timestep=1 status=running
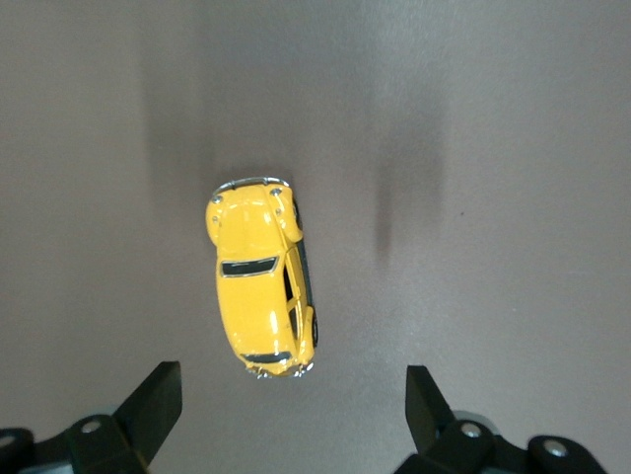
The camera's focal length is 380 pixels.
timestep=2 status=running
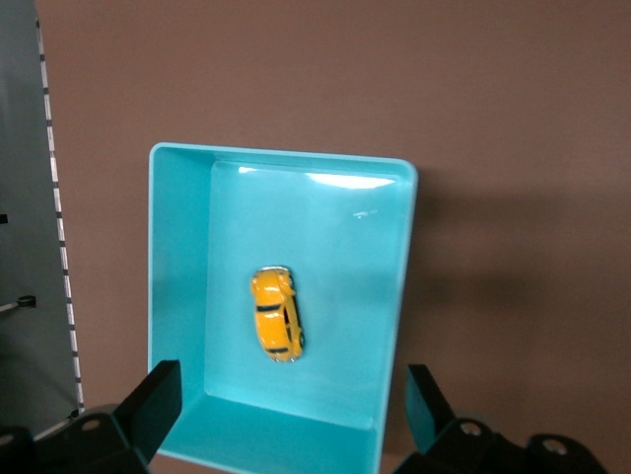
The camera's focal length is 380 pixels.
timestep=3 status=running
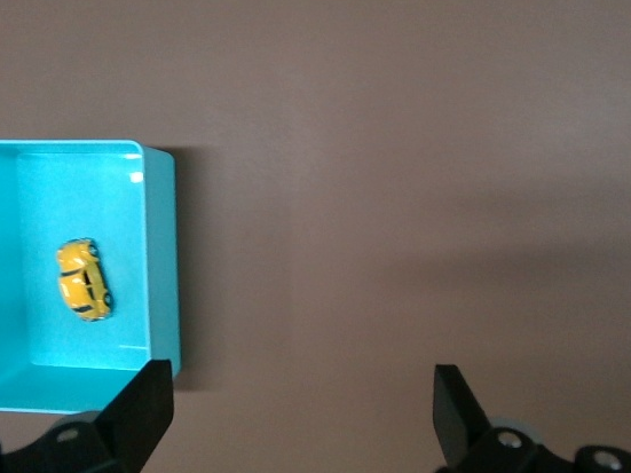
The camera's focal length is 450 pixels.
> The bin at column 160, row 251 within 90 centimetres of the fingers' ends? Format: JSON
{"answer": true}
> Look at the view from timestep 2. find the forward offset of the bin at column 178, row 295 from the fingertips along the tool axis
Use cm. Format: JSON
{"answer_cm": 25.5}
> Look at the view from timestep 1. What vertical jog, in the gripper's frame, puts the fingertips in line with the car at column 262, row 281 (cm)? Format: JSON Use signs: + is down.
{"down_cm": -4.0}
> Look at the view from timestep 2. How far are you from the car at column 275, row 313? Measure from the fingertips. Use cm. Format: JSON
{"answer_cm": 26.0}
